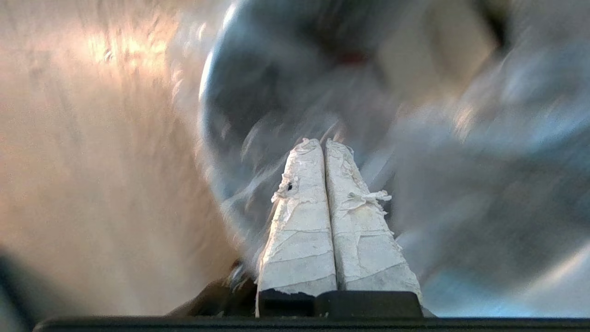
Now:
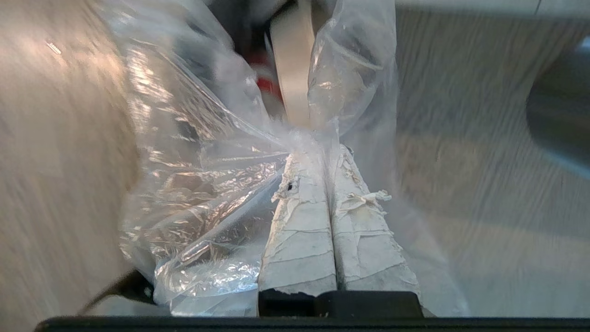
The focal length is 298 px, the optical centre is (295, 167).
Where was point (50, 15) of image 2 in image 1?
[103, 24]
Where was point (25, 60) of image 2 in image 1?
[86, 73]
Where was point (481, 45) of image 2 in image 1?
out of view
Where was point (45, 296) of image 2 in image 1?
[124, 293]
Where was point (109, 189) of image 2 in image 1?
[171, 202]
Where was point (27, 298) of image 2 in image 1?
[111, 291]
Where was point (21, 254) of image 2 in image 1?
[101, 254]
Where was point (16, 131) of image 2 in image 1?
[86, 143]
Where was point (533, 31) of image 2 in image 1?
out of view
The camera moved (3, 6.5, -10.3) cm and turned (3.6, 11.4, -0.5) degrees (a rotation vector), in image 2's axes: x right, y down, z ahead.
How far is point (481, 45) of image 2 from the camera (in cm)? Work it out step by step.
In image 1: out of view, so can't triangulate
Depth ≈ 46.0 cm
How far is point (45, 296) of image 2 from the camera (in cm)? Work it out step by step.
In image 1: (124, 293)
Lens distortion: small
Without the rotation = (124, 293) rotated by (-3.6, -11.4, 0.5) degrees = (24, 336)
Disparity in y = 336 - 296 = 40 px
Pixels from centre = 336 - 167 = 169 px
Depth = (focal length * move down - pixels from centre * move ahead) / disparity = (298 * 6.5 - 169 * (-10.3)) / 40 = (1937 - (-1740.7)) / 40 = 3677.7 / 40 = 91.9 cm
